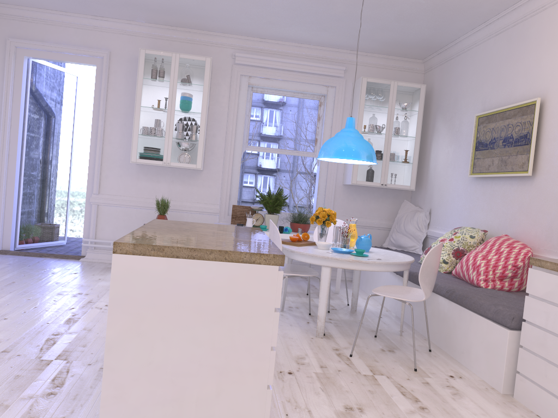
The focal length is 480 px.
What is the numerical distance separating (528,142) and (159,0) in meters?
3.82

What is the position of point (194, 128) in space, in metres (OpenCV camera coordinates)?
(-0.99, -0.93, 5.62)

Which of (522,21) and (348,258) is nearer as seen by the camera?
(348,258)

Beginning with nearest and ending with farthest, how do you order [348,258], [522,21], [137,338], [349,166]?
[137,338]
[348,258]
[522,21]
[349,166]

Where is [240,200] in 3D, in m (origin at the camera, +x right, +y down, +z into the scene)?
(-0.75, -0.17, 9.46)

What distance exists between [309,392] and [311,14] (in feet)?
12.6

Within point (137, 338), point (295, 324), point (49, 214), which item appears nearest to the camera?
point (137, 338)

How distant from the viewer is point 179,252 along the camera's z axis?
1.85 m

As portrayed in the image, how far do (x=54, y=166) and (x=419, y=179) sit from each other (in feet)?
15.9

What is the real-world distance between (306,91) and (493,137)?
2.53 meters

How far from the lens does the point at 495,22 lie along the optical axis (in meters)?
4.66

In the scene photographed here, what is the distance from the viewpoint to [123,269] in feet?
5.98

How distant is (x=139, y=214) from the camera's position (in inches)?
236

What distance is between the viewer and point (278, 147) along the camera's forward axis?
6297 millimetres

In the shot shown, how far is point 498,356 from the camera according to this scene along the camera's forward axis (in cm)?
296

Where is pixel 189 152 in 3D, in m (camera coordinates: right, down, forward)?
(-1.04, -0.66, 5.63)

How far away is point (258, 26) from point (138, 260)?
4388mm

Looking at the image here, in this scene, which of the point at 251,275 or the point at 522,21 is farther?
the point at 522,21

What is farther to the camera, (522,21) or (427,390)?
(522,21)

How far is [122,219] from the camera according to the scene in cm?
596

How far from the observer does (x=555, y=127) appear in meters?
3.74

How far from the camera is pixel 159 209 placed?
18.0ft

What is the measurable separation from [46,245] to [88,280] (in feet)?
6.99
